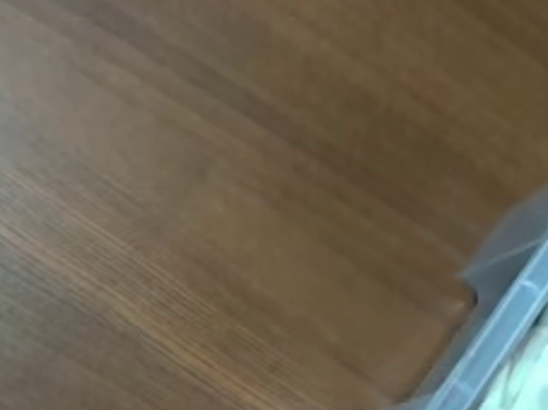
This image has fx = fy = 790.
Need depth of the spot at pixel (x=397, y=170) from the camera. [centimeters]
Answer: approx. 45.3 cm
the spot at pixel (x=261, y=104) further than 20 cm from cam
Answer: yes
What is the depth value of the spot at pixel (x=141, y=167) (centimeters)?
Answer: approx. 41.3 cm
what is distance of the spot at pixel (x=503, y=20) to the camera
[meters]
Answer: approx. 0.502 m
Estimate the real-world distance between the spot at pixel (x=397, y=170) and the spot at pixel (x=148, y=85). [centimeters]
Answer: approx. 14.5 cm
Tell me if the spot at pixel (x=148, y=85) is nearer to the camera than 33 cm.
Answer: no
